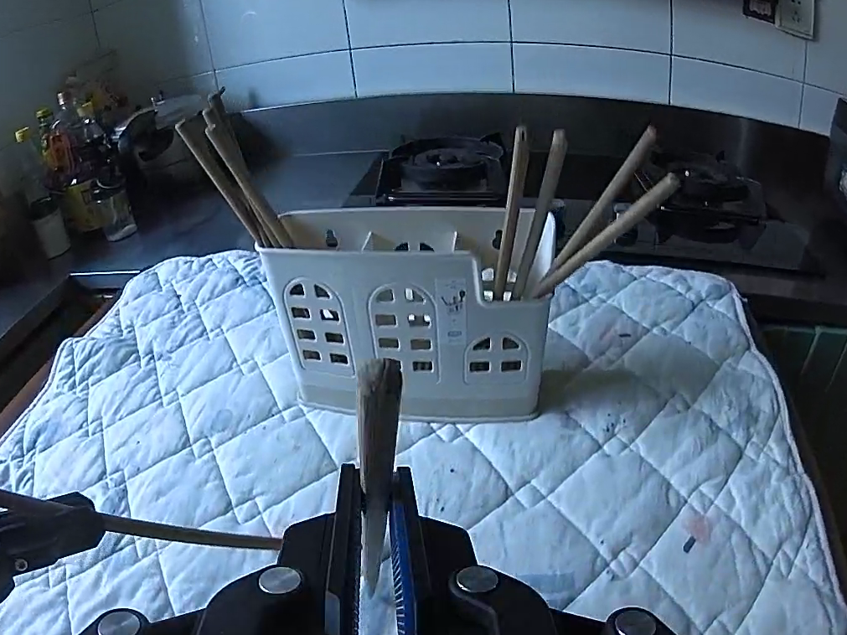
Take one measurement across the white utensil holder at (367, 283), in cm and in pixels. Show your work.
True size ≈ 18.3 cm
Edge pixels: (280, 314), (548, 314)
Apparent size = 548 − 280 = 268 px
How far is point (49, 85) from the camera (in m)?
0.89
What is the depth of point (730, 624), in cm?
21.5
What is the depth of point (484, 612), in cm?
7.3
